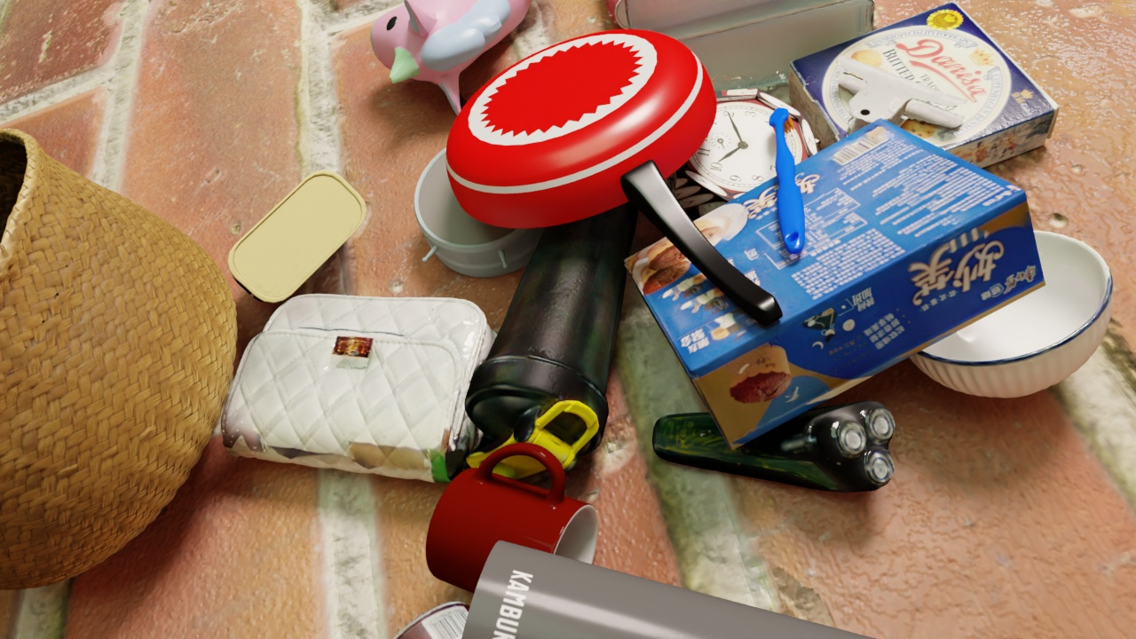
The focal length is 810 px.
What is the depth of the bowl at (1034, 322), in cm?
49.5
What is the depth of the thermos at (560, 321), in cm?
57.6
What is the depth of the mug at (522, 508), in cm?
49.9
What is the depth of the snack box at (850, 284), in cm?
51.7
